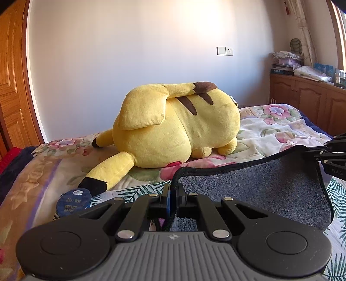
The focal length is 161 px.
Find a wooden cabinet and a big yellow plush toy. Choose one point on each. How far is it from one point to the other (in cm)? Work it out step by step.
Wooden cabinet: at (309, 101), depth ≈ 99.6 cm
Big yellow plush toy: at (173, 129), depth ≈ 40.7 cm
Gap across the image ≈ 124.3 cm
Depth gap = 99.6 − 40.7 = 58.9 cm
Distance = √(gap across the image² + depth gap²) = √(124.3² + 58.9²) = 137.5 cm
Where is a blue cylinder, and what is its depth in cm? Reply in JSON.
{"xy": [74, 201], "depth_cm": 21.4}
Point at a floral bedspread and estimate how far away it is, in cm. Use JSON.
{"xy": [270, 133], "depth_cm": 56.8}
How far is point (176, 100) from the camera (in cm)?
43.0
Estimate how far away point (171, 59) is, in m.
1.234
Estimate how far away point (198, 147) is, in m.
0.446
